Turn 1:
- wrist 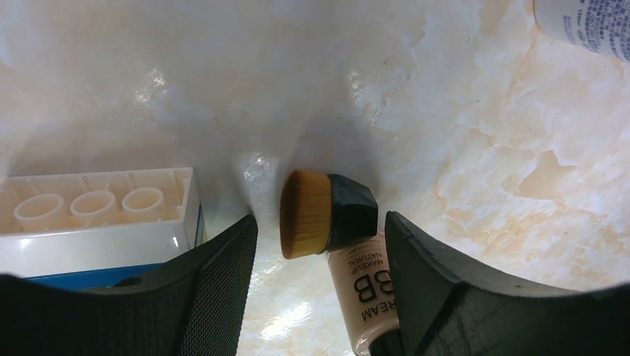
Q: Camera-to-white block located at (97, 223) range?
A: 98 mm.
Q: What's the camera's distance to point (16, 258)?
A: 97 mm.
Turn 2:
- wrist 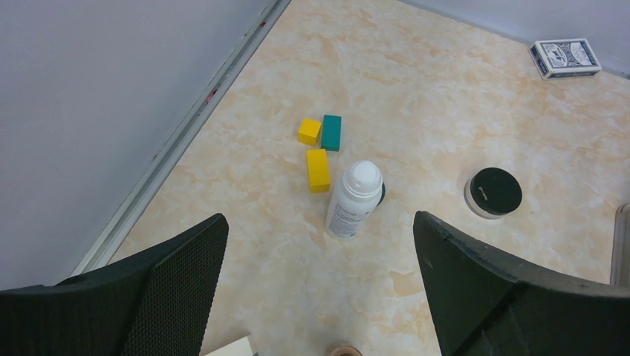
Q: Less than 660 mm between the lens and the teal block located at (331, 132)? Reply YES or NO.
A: YES.
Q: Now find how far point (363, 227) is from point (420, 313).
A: 116 mm.
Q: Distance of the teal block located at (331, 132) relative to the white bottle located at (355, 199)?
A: 184 mm.
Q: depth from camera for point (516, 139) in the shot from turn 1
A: 154 mm.
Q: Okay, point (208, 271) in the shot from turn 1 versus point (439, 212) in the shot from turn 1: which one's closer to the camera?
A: Point (208, 271) in the shot from turn 1.
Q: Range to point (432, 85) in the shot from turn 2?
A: 496 mm.
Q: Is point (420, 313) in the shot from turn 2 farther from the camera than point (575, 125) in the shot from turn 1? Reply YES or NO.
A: YES.
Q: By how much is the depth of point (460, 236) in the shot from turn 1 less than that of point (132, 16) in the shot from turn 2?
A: 153 mm.
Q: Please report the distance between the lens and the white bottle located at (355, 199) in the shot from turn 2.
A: 272 mm.
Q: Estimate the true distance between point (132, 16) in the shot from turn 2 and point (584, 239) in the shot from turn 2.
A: 606 mm.
